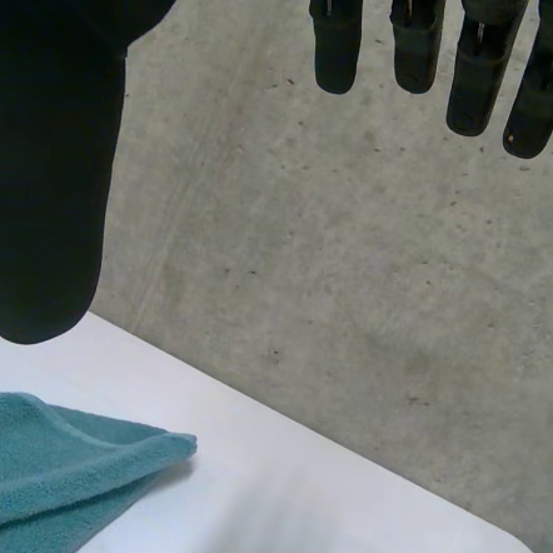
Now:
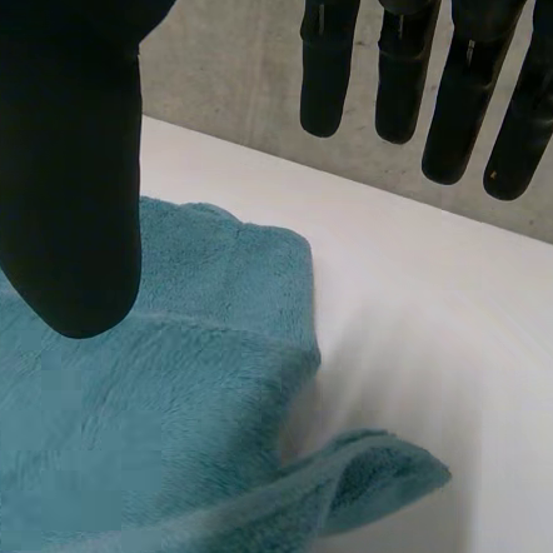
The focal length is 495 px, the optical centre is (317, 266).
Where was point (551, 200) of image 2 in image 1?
[393, 433]
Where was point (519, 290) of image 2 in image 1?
[355, 525]
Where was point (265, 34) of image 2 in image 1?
[172, 243]
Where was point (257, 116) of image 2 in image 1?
[149, 308]
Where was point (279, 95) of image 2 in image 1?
[174, 296]
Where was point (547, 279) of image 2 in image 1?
[381, 512]
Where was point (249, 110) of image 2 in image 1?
[143, 301]
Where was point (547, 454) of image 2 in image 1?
out of view
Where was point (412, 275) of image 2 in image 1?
[261, 505]
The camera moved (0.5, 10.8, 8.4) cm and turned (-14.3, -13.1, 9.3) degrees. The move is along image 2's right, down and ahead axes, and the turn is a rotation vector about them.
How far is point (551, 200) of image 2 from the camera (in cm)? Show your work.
Same point in image 1: (393, 433)
Lens distortion: small
With the camera's turn undone = (393, 433) rotated by (14.3, 13.1, -9.3) degrees = (526, 286)
Shift in y = 286 - 200 = 86 px
Pixels from centre = 286 - 266 = 20 px
Depth = (focal length * move down - pixels from centre * move ahead) / shift = (495 * 10.8 - 20 * 8.4) / 86 = (5346 - 168) / 86 = 5178 / 86 = 60.2 cm
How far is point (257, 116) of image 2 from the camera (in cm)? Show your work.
Same point in image 1: (149, 308)
Lens distortion: small
With the camera's turn undone = (149, 308) rotated by (14.3, 13.1, -9.3) degrees = (266, 201)
Shift in y = 201 - 116 = 85 px
Pixels from centre = 201 - 266 = -65 px
Depth = (focal length * move down - pixels from centre * move ahead) / shift = (495 * 10.8 - (-65) * 8.4) / 85 = (5346 - (-546)) / 85 = 5892 / 85 = 69.3 cm
